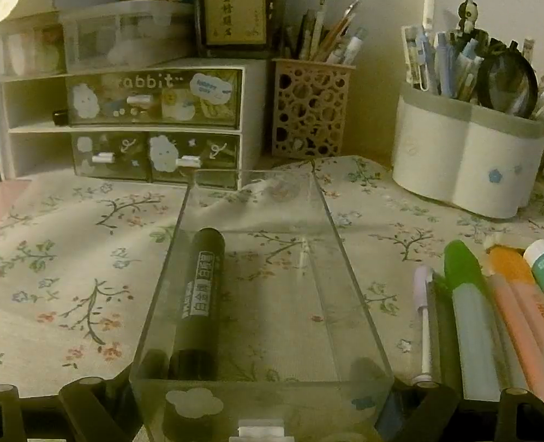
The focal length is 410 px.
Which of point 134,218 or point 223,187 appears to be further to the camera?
point 223,187

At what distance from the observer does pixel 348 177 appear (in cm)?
33.8

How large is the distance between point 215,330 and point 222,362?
0.017 metres

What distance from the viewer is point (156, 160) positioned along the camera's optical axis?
0.307 m

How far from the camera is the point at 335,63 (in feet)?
1.144

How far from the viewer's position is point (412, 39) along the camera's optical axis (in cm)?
29.7

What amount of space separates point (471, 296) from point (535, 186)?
27.3 cm

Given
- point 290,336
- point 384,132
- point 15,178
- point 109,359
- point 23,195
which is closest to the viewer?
point 109,359

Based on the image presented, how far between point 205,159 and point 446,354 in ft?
0.726

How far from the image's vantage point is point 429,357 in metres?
0.150

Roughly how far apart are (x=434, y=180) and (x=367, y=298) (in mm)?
156

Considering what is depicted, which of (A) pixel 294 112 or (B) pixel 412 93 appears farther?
(A) pixel 294 112

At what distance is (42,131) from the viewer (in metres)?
0.308

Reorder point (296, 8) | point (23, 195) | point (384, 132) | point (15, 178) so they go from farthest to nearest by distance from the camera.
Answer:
point (384, 132) > point (296, 8) > point (15, 178) > point (23, 195)

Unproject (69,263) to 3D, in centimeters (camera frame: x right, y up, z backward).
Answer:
(-11.6, -2.2, -21.1)

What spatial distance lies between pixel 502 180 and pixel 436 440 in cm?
27.4

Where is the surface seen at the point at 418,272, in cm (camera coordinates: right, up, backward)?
(8.1, -2.7, -21.2)

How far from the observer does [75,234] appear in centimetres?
23.7

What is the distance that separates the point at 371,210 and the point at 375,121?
0.157 m

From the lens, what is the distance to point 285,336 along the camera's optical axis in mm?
176

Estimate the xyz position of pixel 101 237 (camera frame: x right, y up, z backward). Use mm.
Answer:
(-105, -8, -236)

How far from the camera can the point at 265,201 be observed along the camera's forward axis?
0.968 ft

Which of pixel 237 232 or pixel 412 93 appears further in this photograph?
pixel 412 93
